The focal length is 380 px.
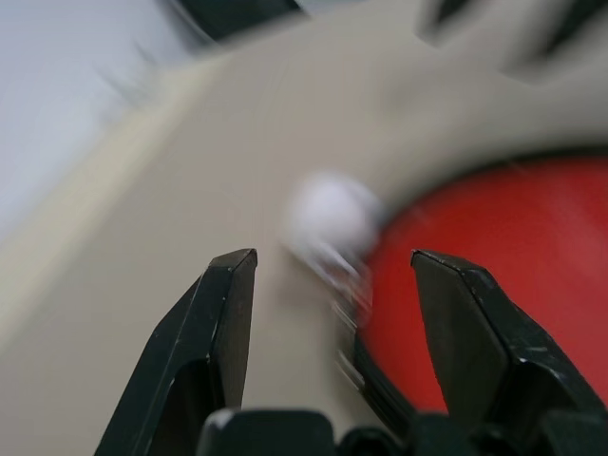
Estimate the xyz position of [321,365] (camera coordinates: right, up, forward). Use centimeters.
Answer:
(0.9, -6.6, 18.3)

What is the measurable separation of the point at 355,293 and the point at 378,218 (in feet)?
0.18

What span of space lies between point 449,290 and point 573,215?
0.14 metres

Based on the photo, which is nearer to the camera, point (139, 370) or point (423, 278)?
point (139, 370)

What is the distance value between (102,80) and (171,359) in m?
0.75

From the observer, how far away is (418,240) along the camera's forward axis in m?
0.20

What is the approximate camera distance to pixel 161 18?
0.82 metres

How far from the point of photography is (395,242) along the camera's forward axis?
20.8 cm

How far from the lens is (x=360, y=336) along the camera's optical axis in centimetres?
17.8

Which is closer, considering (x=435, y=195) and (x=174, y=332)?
(x=174, y=332)

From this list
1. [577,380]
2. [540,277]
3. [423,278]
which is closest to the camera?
[577,380]

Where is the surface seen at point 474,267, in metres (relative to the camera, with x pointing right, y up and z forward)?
(0.037, -0.008, 0.081)

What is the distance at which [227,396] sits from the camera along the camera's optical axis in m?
0.07

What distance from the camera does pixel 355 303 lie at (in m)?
0.19

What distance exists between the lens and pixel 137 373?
60 millimetres

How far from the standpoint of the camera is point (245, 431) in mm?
53

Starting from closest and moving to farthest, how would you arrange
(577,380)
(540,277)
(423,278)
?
1. (577,380)
2. (423,278)
3. (540,277)

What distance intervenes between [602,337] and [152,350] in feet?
0.53

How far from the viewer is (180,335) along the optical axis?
6.4 centimetres

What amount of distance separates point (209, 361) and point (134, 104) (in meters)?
0.77

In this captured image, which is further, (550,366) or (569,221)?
(569,221)

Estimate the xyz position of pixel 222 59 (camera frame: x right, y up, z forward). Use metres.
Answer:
(-0.152, 0.323, 0.700)

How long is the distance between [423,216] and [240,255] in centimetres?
14.8
